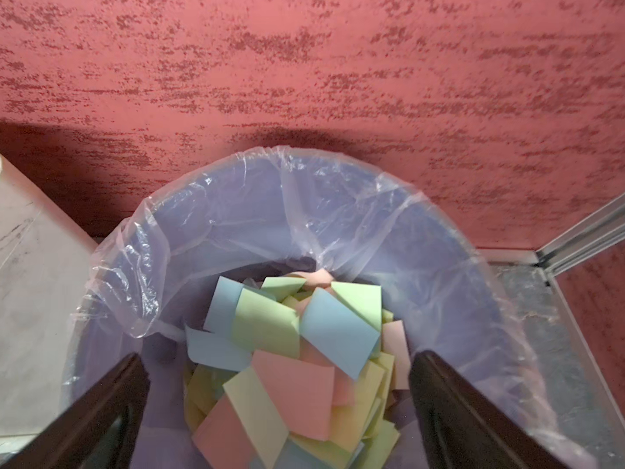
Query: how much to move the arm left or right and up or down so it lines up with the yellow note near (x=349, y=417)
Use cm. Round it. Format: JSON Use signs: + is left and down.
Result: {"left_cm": -6, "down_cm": 17}
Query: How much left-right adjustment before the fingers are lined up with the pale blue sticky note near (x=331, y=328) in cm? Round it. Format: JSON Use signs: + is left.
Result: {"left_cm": -5}
